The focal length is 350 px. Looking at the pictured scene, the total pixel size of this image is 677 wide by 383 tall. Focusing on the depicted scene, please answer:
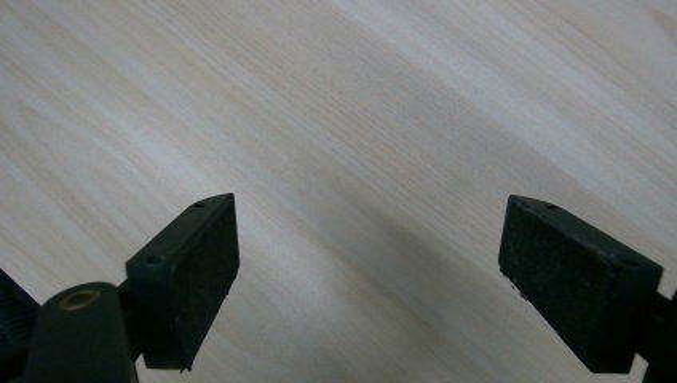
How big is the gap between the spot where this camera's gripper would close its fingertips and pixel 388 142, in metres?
0.046

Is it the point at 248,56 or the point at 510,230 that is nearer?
the point at 510,230

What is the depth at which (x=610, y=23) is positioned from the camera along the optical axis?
139 millimetres

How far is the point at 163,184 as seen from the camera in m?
0.156

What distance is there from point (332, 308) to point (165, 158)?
100mm

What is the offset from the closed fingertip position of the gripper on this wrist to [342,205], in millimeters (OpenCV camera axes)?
(-7, -1, 36)

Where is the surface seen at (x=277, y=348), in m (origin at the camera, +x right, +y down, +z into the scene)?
(-0.027, 0.069, 0.151)

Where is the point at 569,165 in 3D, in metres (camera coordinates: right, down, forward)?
(0.094, -0.011, 0.141)

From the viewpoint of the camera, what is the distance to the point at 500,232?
0.143 meters

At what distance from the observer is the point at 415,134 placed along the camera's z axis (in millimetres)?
146

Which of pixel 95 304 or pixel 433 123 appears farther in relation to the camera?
pixel 433 123

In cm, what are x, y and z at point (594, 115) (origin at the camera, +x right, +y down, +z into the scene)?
(10.4, -3.1, 14.0)

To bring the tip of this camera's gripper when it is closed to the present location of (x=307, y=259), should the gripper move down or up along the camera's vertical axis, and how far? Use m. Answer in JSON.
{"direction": "down", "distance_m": 0.023}

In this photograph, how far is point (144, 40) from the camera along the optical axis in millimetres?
157

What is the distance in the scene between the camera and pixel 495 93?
143mm

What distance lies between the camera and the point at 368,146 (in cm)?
14.8

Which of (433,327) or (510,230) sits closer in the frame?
(510,230)

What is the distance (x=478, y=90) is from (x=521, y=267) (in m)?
0.082

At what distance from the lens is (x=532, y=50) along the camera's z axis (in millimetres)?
142

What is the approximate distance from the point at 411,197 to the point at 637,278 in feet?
0.289

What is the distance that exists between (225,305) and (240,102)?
9.0cm

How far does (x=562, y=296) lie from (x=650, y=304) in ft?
0.049

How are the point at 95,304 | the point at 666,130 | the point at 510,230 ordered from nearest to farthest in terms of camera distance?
the point at 95,304 → the point at 510,230 → the point at 666,130

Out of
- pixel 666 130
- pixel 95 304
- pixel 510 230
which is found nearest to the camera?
pixel 95 304

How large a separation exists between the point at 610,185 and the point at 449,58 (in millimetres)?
83

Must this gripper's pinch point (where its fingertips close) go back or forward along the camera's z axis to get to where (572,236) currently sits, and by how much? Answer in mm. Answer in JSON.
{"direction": "back", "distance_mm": 40}

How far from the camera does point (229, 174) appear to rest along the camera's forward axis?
0.502 feet
